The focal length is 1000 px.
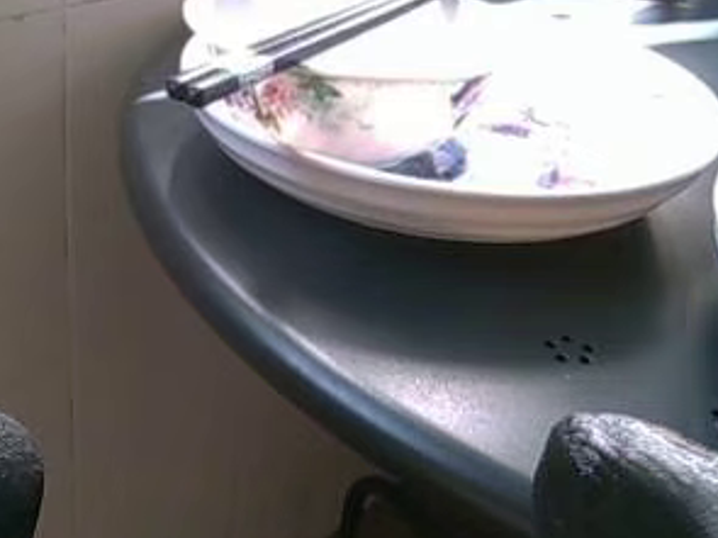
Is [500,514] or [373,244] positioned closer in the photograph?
[500,514]

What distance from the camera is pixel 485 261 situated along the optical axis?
0.360 m

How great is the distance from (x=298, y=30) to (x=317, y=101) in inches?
1.09

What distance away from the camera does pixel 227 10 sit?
41.3 cm

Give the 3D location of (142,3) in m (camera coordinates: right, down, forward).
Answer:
(-0.127, -0.154, 0.574)

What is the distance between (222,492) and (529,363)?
650mm

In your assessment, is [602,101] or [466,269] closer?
[466,269]

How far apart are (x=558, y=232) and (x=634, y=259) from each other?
39 millimetres

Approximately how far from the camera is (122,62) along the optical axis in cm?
58.1

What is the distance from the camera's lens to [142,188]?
38.9 centimetres

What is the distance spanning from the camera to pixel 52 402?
0.661 m

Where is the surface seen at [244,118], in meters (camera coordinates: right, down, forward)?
(-0.042, -0.054, 0.360)

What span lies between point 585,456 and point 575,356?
0.222 m

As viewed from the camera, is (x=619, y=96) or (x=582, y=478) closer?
(x=582, y=478)

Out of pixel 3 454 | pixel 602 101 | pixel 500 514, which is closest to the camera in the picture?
pixel 3 454

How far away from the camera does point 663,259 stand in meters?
0.376

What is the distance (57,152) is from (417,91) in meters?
0.282

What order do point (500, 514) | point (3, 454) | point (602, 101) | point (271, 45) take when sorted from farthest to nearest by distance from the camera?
point (602, 101)
point (271, 45)
point (500, 514)
point (3, 454)

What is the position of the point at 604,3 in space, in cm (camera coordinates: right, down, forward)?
(16.4, -17.8, 71.0)

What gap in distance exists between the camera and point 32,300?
603 mm

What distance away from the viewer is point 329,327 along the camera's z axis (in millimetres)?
314

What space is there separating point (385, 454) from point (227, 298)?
81 mm

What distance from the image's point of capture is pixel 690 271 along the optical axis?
0.371m
